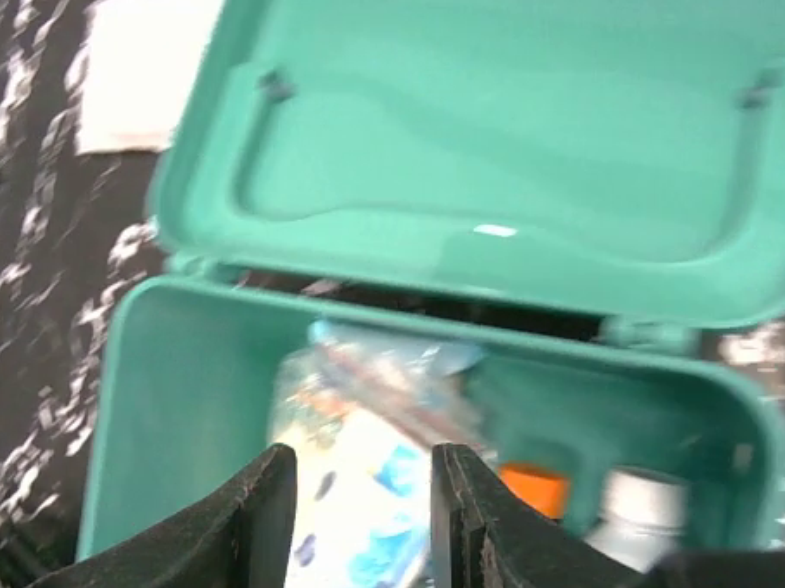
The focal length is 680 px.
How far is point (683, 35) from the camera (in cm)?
20.6
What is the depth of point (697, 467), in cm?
26.6
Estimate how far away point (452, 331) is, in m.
0.187
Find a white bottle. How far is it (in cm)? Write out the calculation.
Position in the image: (642, 524)
Edge pixels: (602, 506), (682, 534)
Apparent span = sqrt((682 - 602)**2 + (534 - 506)**2) = 85 px
Real span ~ 2.9 cm
Distance = focal length * real span / apparent span = 680 * 2.9 / 85 = 23.2 cm
